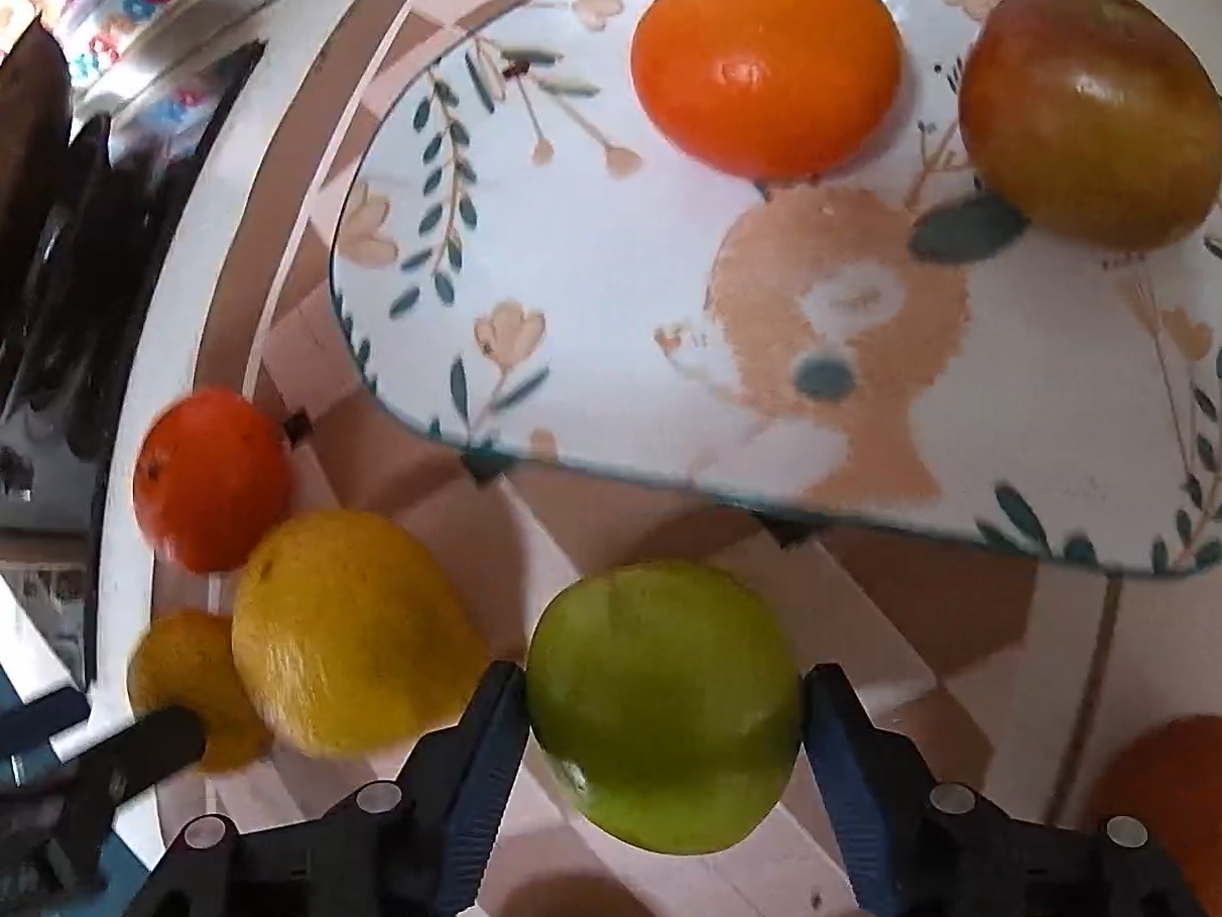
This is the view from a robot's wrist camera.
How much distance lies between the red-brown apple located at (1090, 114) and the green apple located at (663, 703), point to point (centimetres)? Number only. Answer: 13.3
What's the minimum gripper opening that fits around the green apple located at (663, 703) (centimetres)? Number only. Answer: 4.9
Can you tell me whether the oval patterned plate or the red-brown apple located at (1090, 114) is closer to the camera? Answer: red-brown apple
